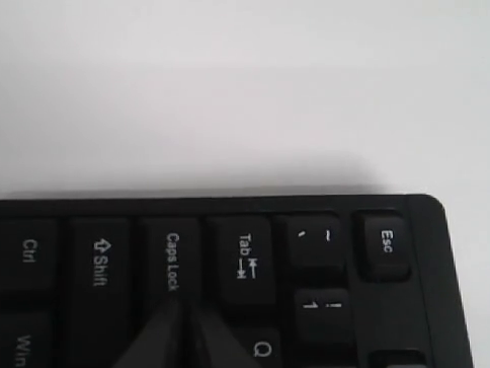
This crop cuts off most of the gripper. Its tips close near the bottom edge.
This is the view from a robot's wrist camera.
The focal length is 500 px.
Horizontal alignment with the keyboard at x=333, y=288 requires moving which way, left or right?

Confirmed: right.

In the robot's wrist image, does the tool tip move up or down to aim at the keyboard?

Go up to aim at the keyboard.

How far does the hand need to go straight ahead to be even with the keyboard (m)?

About 0.016 metres along the axis.

